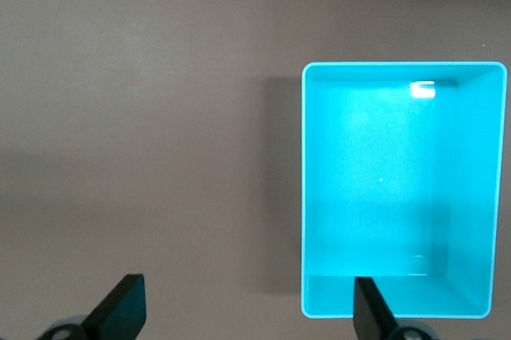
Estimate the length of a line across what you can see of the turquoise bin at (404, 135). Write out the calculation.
Physical span ≈ 25.3 cm
Edges: (303, 189), (498, 189)
Span in pixels = 498 - 303 = 195 px
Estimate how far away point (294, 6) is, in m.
0.510
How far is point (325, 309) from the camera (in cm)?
46.1
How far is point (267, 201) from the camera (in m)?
0.543
